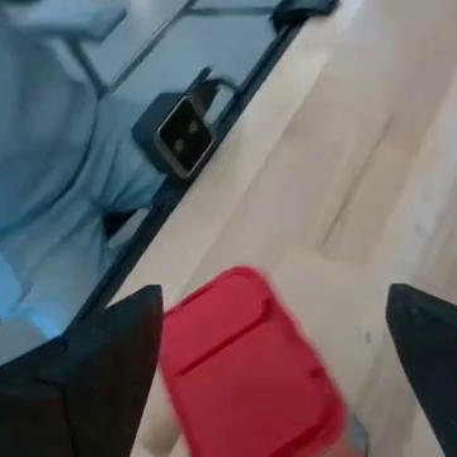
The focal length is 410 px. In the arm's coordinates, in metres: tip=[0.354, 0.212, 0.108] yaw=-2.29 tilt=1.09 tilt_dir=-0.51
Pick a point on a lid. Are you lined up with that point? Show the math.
Lid: at (253, 392)
Going straight down, the gripper lands at: (295, 336)
Error right in the picture ~ -0.013 m
Error up in the picture ~ -0.015 m
Picture right, in the arm's axes = (cos(yaw), sin(yaw)) = (cos(-2.29), sin(-2.29)) = (-0.659, -0.752)
Picture up, in the arm's axes = (-sin(yaw), cos(yaw)) = (0.752, -0.659)
Move = error right * picture right + error up * picture up = -0.013 * (-0.659, -0.752) + (-0.015) * (0.752, -0.659) = (-0.003, 0.020) m
Goal = tip + move = (0.354, 0.212) + (-0.003, 0.020) = (0.351, 0.232) m
Distance to move = sqrt((-0.003)**2 + 0.020**2) = 0.02022 m
Lined up (within 0.02 m)? 0.02022 >= 0.02, so no
